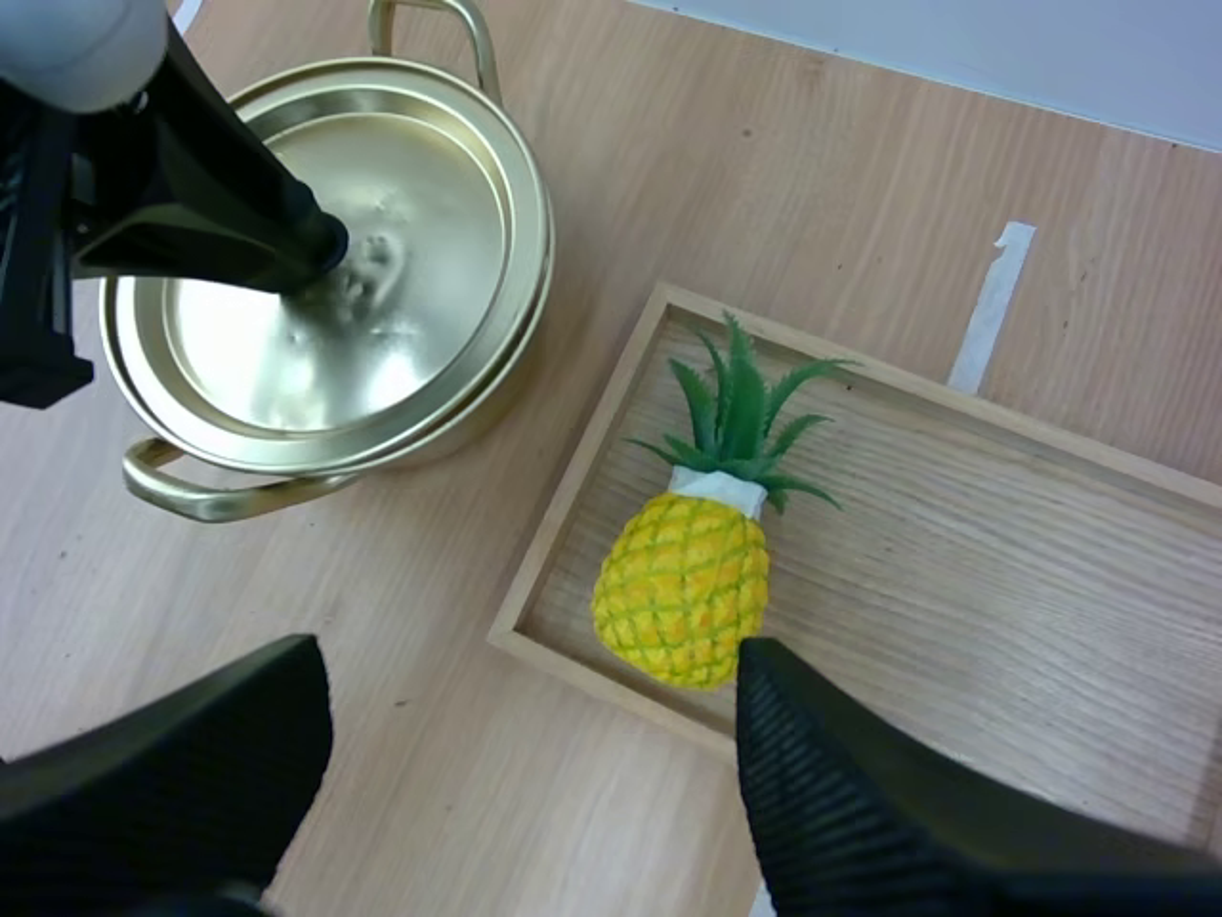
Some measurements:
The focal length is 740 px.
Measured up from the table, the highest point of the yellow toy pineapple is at 67 millimetres.
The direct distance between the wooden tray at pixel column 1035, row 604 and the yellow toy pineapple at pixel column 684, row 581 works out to 139 millimetres.
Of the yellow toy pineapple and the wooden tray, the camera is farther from the wooden tray.
